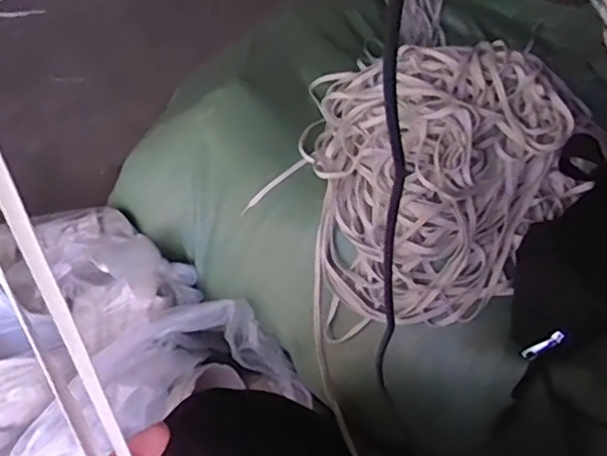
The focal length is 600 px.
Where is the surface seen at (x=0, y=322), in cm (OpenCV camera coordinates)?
(-39.2, 12.3, 76.7)

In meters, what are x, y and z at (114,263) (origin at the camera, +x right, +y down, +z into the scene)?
(-0.231, 0.044, 0.733)

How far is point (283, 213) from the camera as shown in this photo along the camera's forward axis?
80.4 centimetres

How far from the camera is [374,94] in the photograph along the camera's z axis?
757mm

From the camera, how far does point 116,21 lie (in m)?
2.02

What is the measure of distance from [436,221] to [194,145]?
35.5 centimetres

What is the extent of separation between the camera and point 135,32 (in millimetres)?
2058

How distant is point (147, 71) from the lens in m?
1.44

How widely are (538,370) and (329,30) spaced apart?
646mm

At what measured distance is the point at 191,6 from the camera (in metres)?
2.03

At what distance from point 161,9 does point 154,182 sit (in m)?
1.34

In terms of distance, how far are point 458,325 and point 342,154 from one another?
249 mm

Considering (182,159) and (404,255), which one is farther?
(182,159)

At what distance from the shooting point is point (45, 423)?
715mm

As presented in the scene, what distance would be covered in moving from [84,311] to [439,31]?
0.88 m

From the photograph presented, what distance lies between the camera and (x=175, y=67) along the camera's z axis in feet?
4.76

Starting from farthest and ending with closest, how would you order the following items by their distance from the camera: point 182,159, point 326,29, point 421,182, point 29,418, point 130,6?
point 130,6, point 326,29, point 182,159, point 29,418, point 421,182

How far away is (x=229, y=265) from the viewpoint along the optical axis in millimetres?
850

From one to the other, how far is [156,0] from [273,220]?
149.6cm

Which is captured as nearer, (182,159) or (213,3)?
(182,159)

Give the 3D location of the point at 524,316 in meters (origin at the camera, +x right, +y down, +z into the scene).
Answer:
(0.265, 0.107, 0.735)

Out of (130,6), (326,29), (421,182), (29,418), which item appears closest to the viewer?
(421,182)

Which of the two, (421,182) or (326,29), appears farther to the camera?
(326,29)
